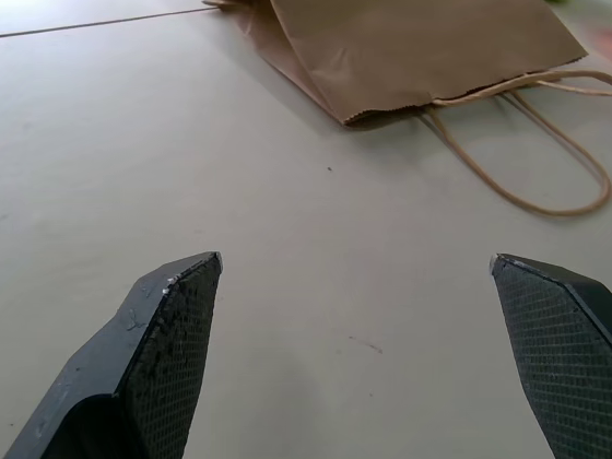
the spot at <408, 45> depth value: 25.4 cm
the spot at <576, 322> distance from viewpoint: 6.9 cm
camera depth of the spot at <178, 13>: 28.5 cm
